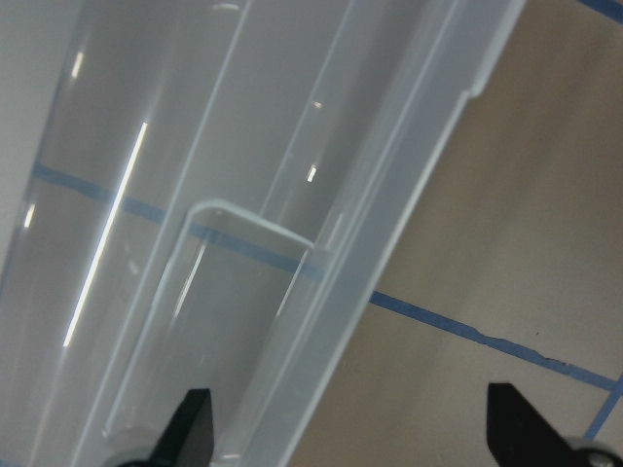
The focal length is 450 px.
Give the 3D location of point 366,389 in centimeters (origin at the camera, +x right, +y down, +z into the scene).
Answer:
(4.1, 12.2, 35.3)

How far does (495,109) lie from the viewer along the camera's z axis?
30.4 centimetres

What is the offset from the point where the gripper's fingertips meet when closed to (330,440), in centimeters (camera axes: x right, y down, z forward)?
(0.2, 10.8, 20.3)

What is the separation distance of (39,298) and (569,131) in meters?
0.39

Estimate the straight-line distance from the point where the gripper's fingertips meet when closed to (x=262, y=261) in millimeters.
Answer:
174

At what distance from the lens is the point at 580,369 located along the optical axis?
1.169 ft

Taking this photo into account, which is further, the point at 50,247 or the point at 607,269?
the point at 607,269

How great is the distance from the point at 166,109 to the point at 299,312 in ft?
0.55

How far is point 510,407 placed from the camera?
0.421 ft

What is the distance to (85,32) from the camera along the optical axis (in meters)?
0.28

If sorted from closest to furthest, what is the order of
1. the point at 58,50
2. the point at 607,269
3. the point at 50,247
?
the point at 58,50
the point at 50,247
the point at 607,269

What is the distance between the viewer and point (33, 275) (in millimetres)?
317

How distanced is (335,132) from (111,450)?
0.990 feet

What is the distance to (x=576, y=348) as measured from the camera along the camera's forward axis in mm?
352

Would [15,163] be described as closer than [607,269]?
Yes

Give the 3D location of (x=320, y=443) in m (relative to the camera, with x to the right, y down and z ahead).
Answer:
(0.006, 0.168, 0.363)

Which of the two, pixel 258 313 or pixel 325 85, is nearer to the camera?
pixel 325 85

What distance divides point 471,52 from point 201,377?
299mm

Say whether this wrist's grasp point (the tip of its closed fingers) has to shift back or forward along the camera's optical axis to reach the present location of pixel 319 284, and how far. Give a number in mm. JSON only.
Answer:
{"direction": "forward", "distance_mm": 169}

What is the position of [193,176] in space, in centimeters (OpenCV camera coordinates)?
(-8.1, -3.8, 30.6)

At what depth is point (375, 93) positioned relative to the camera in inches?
11.72

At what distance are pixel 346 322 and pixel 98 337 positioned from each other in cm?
18.2

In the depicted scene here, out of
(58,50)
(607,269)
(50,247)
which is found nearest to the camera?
(58,50)

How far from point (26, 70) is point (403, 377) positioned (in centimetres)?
33.6

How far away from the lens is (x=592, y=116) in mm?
308

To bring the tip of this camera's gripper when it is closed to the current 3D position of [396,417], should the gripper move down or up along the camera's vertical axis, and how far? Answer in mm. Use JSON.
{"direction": "down", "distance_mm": 89}

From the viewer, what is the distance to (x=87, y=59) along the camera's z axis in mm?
284
